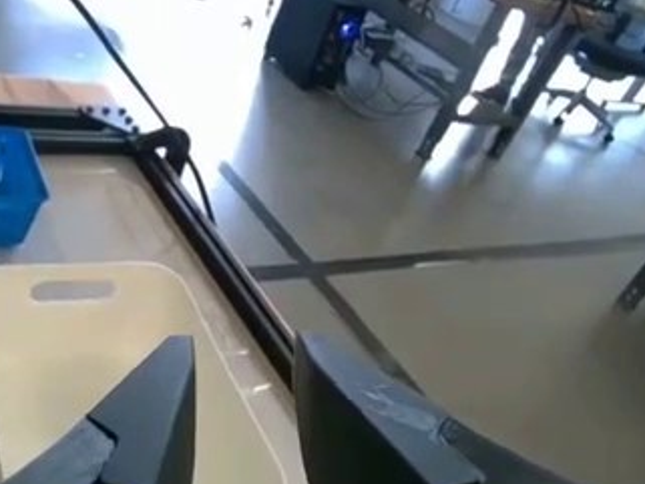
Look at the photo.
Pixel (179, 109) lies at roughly 2.780 m from the camera.
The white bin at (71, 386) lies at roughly 0.416 m from the camera.
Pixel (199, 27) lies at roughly 3.685 m from the camera.
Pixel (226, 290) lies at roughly 0.571 m from the camera.
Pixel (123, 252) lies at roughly 0.561 m from the camera.
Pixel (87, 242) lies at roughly 0.550 m from the camera.
